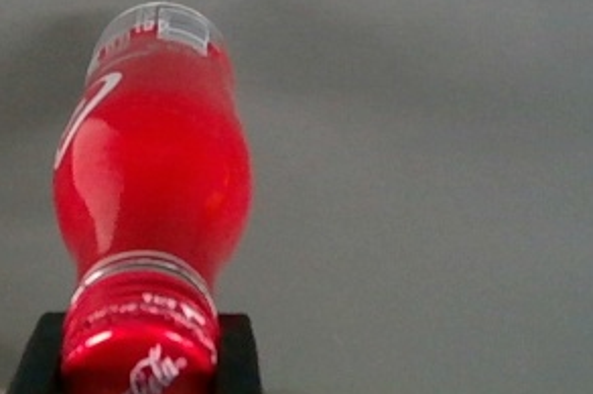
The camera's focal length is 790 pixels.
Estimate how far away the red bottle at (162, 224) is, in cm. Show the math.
Physical size ≈ 4.3 cm
Endpoints: (59, 224), (244, 224)
Apparent size = 244 − 59 = 185 px
Distance from the camera = focal length × physical size ÷ apparent size = 790 × 4.3 ÷ 185 = 18.4 cm
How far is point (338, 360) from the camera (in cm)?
47.7
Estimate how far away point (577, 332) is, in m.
0.48
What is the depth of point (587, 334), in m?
0.48
